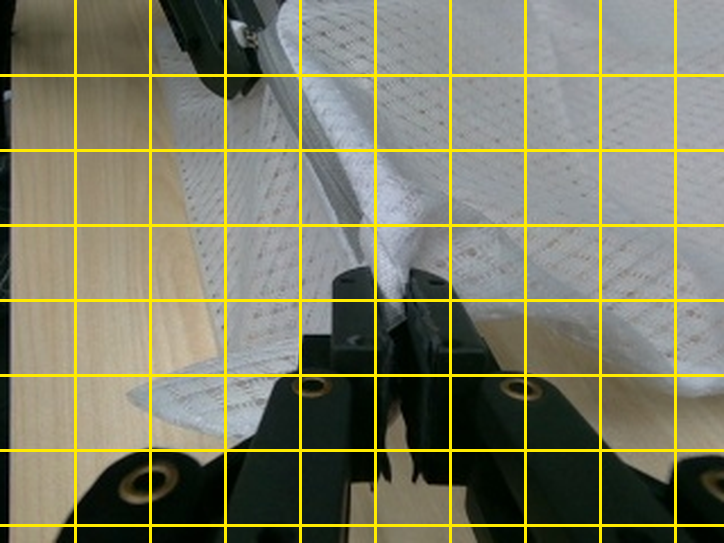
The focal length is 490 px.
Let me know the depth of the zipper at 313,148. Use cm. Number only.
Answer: 13.5
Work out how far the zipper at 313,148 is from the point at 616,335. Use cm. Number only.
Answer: 9.8
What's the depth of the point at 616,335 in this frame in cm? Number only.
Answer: 13.9
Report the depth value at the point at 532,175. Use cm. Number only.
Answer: 19.2
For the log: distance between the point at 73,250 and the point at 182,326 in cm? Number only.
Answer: 7.0
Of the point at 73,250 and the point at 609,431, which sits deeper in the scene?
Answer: point at 73,250
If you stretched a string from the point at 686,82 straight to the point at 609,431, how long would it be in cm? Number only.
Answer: 17.3
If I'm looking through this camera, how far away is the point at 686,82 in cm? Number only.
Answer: 22.8
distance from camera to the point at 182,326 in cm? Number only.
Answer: 17.9
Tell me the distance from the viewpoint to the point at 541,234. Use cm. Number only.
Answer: 17.0
